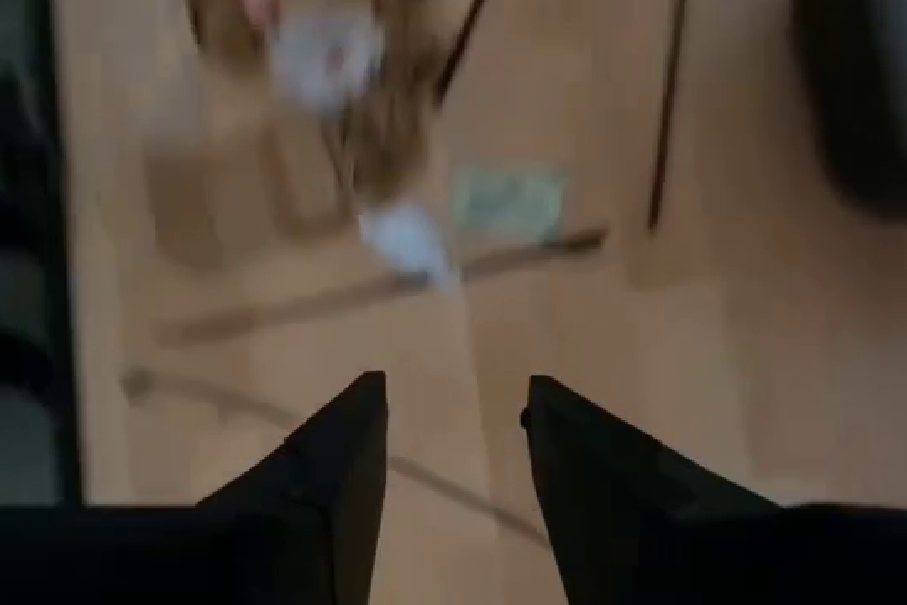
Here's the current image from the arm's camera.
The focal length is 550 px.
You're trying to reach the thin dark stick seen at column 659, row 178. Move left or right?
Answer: right
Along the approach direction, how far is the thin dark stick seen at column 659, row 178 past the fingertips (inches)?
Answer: 7.6
